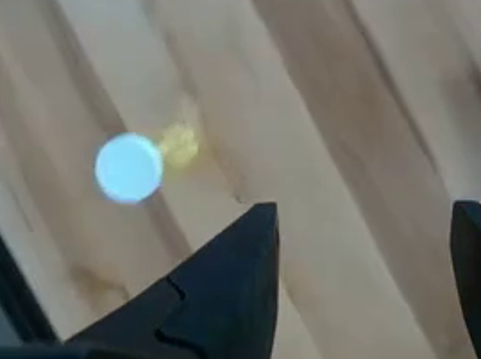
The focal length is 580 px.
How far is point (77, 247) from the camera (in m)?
0.311
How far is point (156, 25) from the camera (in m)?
0.289
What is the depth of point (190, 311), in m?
0.064
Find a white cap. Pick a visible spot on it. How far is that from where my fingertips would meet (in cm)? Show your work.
Where the fingertips would meet: pixel (376, 223), depth ≈ 10.9 cm
White cap: pixel (131, 163), depth ≈ 22.0 cm
Ahead = object depth - fingertip depth = 22.0 - 10.9 = 11.1 cm
Right of the fingertips ≈ -8.2 cm
Down from the fingertips ≈ -0.4 cm
Straight-line distance = √(ahead² + right² + down²) = √(11.1² + (-8.2)² + (-0.4)²) = 13.8 cm
